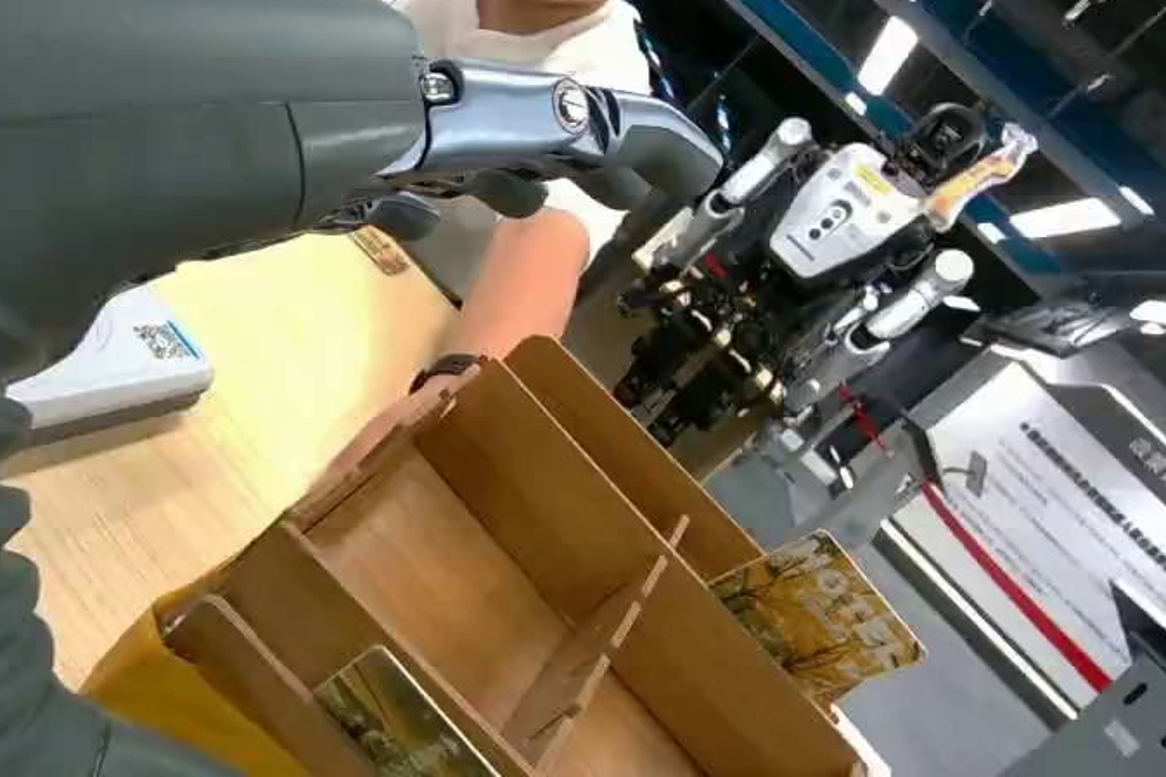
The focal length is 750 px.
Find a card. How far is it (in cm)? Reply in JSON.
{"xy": [803, 599], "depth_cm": 25.4}
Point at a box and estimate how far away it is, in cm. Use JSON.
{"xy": [512, 551], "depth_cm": 29.6}
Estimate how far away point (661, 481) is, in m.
0.298
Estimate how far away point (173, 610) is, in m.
0.184
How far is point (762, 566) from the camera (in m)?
0.257
